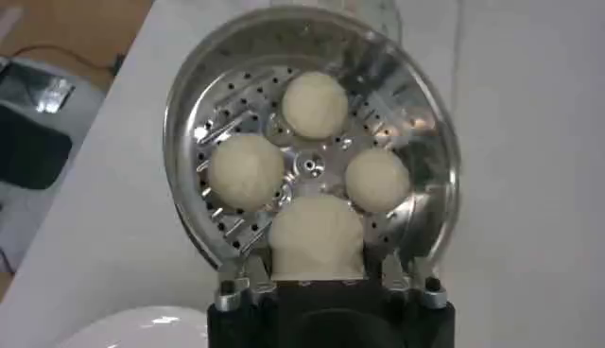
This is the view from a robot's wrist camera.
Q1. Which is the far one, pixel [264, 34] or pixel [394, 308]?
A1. pixel [264, 34]

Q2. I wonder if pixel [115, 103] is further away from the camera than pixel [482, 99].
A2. no

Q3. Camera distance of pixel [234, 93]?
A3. 345 millimetres

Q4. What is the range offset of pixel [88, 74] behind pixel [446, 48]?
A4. 464 millimetres

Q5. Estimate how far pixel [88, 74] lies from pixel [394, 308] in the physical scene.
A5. 1385 millimetres

